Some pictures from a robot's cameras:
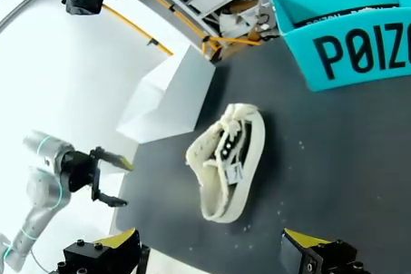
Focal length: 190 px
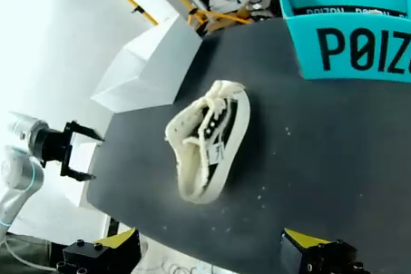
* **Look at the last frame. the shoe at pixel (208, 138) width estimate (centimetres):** 14.0
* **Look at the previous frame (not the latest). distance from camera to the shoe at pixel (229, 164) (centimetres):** 33.6
